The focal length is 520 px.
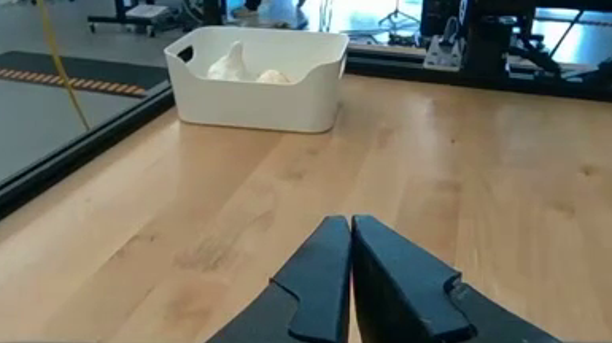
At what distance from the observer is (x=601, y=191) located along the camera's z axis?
45.9 centimetres

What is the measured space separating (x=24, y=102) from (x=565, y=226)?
10.014ft

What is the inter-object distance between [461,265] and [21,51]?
4058mm

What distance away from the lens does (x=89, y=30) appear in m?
4.185

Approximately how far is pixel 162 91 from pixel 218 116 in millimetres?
100

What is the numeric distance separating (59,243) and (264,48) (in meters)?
0.374

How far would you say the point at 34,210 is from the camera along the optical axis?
0.424 metres

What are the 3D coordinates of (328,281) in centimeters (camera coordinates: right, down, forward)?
(0.3, 1.6, 7.5)

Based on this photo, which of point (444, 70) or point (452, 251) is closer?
point (452, 251)

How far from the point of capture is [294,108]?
554 mm

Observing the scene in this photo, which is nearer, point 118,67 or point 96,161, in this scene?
point 96,161

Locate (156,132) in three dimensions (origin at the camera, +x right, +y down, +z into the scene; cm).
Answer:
(-16.4, -4.3, 56.1)

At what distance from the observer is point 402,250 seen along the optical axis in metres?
0.086

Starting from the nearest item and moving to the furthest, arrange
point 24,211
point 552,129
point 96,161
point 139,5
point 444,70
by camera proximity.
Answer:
point 24,211, point 96,161, point 552,129, point 444,70, point 139,5

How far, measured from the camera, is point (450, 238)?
1.293 feet

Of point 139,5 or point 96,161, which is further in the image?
point 139,5

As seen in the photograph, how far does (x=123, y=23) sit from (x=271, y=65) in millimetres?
3907

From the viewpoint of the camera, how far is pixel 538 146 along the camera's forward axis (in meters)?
0.537

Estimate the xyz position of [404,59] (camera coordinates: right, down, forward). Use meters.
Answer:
(0.147, -0.168, 0.768)

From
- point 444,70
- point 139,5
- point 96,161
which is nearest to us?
point 96,161

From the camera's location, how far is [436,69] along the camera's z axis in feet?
2.351

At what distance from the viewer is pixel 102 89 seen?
9.851 ft

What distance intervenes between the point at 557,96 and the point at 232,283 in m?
0.538
